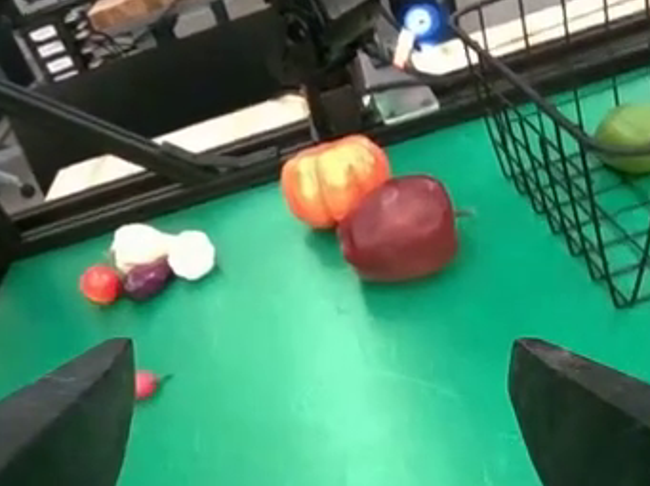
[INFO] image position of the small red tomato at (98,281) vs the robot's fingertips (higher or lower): Higher
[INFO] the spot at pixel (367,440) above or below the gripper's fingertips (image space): Below
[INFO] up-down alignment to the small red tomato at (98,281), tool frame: Down 13.2 centimetres
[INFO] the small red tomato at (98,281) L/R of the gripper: Left
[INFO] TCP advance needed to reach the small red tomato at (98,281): 36.9 centimetres
